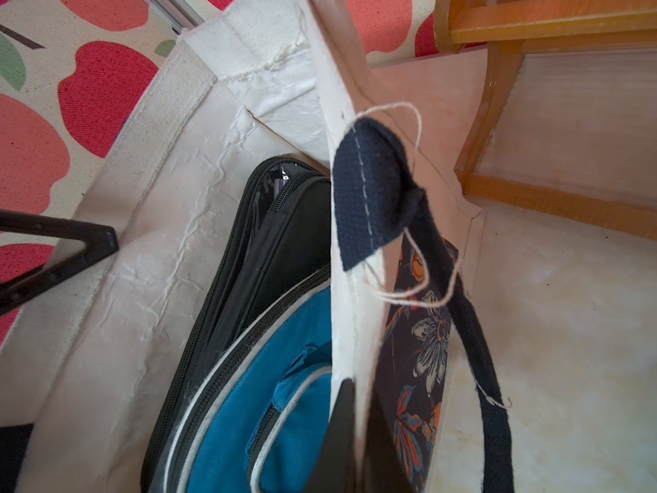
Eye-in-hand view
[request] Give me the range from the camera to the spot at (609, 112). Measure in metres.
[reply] ~0.238 m.
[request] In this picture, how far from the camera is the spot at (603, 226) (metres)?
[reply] ~0.208 m.
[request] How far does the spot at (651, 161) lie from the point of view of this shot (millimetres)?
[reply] ~211 mm.
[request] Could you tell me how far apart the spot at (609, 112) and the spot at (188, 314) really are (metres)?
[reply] ~0.411 m.
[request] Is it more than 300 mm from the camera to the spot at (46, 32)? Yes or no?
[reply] Yes.
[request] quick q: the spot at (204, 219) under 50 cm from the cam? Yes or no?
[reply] Yes.
